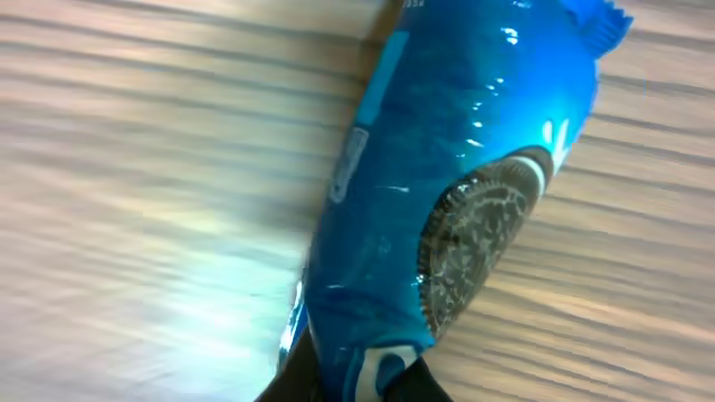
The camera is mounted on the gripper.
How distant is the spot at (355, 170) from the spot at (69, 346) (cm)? 13.6cm
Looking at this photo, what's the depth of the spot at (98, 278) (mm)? 123mm
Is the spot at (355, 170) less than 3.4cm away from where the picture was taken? no
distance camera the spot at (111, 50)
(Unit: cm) 10.1cm
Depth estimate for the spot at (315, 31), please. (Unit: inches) 3.8in
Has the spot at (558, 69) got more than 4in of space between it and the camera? no
